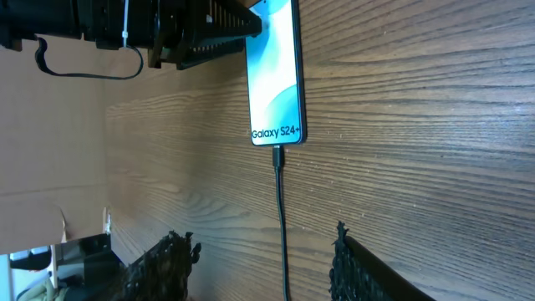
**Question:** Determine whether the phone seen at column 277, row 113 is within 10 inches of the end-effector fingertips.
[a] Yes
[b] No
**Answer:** a

